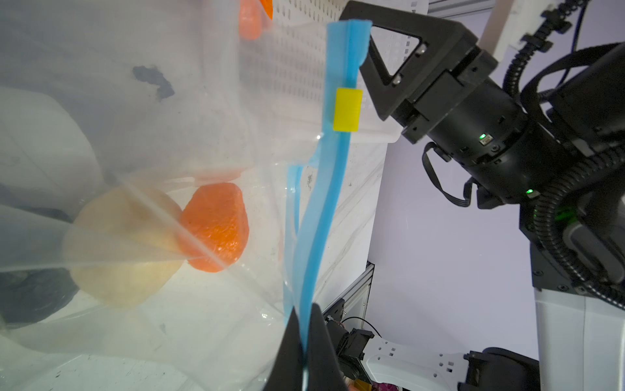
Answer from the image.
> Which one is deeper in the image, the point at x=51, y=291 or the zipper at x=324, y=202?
The point at x=51, y=291 is more distant.
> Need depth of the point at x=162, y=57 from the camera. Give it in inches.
Estimated at 7 in.
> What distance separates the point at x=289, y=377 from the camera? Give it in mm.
60 mm, roughly.
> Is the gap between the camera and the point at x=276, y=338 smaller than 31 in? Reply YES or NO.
YES.
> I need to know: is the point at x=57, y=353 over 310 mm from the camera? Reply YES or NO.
NO.
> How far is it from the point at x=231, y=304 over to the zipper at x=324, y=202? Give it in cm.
roughly 30 cm
